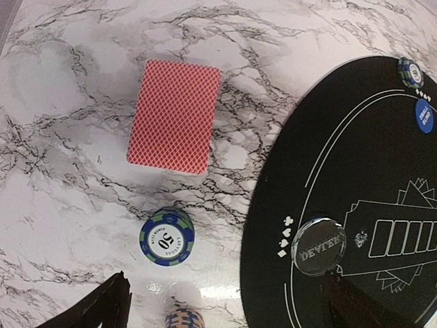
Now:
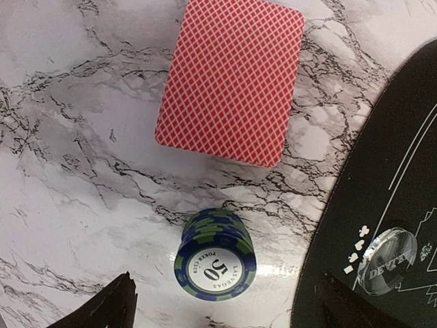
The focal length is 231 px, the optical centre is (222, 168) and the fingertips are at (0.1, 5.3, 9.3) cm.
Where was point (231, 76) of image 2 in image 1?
[171, 117]
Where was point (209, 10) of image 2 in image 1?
[157, 74]
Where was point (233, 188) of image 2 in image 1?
[180, 191]
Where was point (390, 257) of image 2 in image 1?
[318, 242]
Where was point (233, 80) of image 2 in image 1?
[172, 120]
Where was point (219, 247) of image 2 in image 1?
[166, 224]
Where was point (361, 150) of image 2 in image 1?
[275, 159]
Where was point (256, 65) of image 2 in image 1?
[187, 109]
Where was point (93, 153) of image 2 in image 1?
[86, 172]
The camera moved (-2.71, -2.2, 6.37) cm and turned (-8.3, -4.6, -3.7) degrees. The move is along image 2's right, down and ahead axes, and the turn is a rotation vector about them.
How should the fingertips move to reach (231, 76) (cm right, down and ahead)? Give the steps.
In image 1: (171, 117)
Lens distortion: small
Corrected for the turn = (171, 117) rotated by (8.3, 4.6, 3.7) degrees = (193, 79)
Parallax in x = 193 − 231 = -38 px
Pixels from centre = 193 − 222 = -29 px
Depth = (focal length × move right − pixels from centre × move ahead) / parallax = (231 × (-2.71) − (-29) × 6.37) / (-38) = (-626.01 − (-184.73)) / (-38) = -441.28 / (-38) = 11.6 cm
Right of the camera ≈ 0.5 cm
Down from the camera ≈ -4.9 cm
Offset = (right, down, depth) − fingertips = (0.5, -4.9, 11.6) − (0.1, 5.3, 9.3) = (0.4, -10.2, 2.3) cm
Between the fingers? no
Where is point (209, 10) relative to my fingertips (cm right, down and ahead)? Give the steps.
In image 1: (157, 74)
Lens distortion: too large to triangulate
Depth by eye ≈ 10.1 cm
Right of the camera ≈ -0.7 cm
Down from the camera ≈ -8.2 cm
Offset = (right, down, depth) − fingertips = (-0.7, -8.2, 10.1) − (0.1, 5.3, 9.3) = (-0.8, -13.5, 0.8) cm
Between the fingers? no
